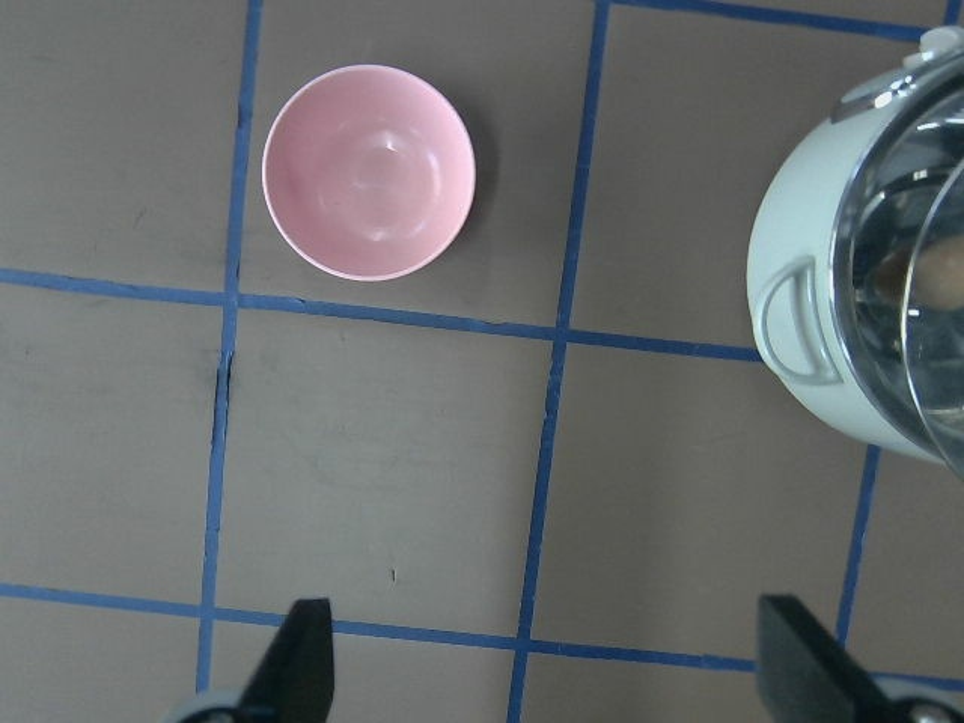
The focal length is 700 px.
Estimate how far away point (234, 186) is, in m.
0.499
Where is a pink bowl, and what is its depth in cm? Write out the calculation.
Position in the image: (369, 161)
Opposite edges: (368, 65), (368, 279)
Size in pixels = 279 - 65 = 214 px
True size ≈ 13.6 cm
Distance from the camera = focal length * true size / size in pixels = 700 * 13.6 / 214 = 44.5 cm
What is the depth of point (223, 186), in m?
0.499
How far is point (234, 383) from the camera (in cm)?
51.4
